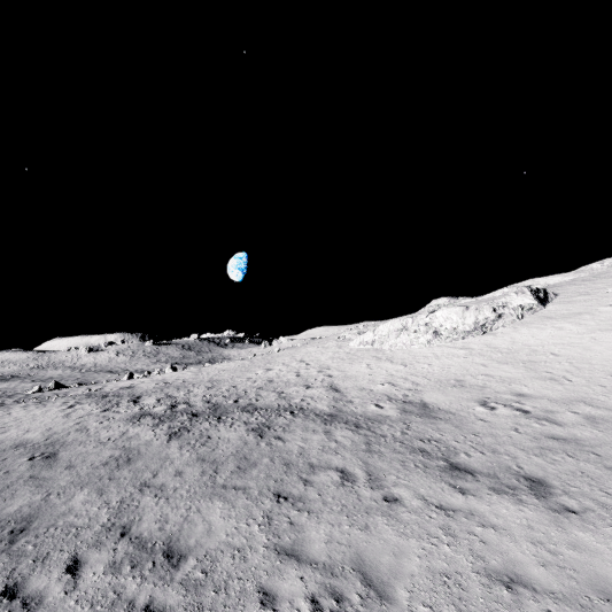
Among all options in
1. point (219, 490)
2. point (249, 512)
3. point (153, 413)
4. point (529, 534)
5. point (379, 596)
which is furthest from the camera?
point (153, 413)

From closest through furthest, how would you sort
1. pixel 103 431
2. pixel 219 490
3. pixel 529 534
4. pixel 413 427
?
pixel 529 534 → pixel 219 490 → pixel 413 427 → pixel 103 431

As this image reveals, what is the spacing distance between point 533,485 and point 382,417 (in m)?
6.38

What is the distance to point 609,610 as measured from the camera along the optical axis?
650 cm

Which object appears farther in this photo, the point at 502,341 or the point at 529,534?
the point at 502,341

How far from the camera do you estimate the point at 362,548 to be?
803cm

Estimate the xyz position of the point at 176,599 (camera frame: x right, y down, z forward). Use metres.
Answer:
(-2.35, 5.27, 6.71)

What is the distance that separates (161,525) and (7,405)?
32295 mm

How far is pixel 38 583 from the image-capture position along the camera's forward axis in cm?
704

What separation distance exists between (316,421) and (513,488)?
7.78m

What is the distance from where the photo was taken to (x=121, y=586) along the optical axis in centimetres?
700

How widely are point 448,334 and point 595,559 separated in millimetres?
20498

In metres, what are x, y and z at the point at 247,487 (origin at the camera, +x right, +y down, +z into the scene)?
(-1.71, 5.17, 10.62)

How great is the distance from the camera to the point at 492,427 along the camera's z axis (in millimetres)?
13947

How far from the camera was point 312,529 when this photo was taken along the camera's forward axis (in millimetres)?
8639

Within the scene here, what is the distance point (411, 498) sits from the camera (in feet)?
32.2

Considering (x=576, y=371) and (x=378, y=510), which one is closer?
(x=378, y=510)

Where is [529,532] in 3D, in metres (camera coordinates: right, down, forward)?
(4.76, 4.85, 8.41)

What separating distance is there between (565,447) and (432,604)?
8022 millimetres

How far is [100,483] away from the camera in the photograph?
10978mm

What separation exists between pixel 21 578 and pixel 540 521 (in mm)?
10924

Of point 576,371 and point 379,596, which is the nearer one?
point 379,596

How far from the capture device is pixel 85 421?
747 inches
